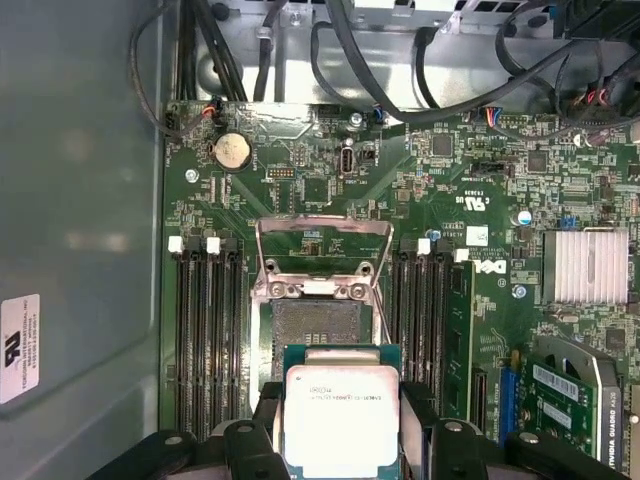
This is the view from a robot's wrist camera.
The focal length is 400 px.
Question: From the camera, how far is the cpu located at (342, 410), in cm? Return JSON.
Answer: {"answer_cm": 14.9}

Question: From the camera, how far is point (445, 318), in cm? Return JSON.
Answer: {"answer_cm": 23.4}

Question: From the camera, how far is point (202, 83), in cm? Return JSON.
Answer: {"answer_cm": 24.9}

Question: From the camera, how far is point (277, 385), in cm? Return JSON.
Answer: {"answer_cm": 15.1}

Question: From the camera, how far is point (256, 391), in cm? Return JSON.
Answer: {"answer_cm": 23.3}

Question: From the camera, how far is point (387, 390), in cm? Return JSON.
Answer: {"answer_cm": 14.9}

